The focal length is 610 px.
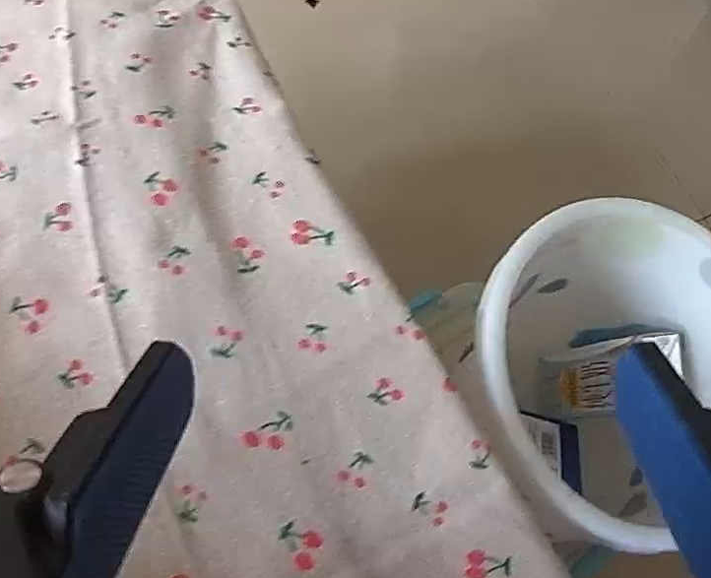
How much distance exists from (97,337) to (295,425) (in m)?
0.080

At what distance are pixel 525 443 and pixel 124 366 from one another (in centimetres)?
15.9

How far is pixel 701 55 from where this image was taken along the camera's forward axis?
0.983 metres

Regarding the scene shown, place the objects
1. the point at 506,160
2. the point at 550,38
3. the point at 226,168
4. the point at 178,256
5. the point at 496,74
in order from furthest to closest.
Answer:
the point at 550,38
the point at 496,74
the point at 506,160
the point at 226,168
the point at 178,256

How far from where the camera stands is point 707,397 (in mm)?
334

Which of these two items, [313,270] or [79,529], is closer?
[79,529]

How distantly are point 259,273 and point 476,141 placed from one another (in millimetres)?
562

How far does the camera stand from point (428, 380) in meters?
0.236

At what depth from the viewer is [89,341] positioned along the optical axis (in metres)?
0.210

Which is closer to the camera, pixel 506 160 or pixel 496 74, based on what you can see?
pixel 506 160

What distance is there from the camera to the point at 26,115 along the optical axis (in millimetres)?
246

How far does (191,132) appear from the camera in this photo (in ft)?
0.877

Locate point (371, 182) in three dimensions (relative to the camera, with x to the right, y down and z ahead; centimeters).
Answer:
(1.8, -12.0, 67.8)

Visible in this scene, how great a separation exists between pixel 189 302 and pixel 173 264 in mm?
18

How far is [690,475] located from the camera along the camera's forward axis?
0.078 m

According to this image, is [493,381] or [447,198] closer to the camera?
[493,381]

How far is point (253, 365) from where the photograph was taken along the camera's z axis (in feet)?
0.726

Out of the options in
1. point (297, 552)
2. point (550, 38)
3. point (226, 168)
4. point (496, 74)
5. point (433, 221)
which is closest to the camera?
point (297, 552)

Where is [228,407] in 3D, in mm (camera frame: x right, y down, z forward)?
(-45, 43, 211)

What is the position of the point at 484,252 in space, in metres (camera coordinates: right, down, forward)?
(0.142, -0.039, 0.661)

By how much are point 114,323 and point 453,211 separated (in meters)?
0.518

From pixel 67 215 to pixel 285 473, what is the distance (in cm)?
13.5

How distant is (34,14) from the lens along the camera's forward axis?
27.4cm
